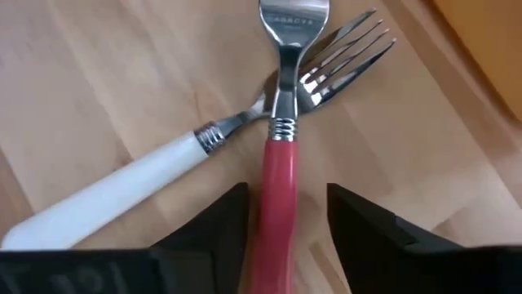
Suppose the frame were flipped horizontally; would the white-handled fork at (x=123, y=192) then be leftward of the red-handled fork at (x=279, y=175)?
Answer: No.
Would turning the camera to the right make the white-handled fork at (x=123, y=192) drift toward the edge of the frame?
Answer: Yes.
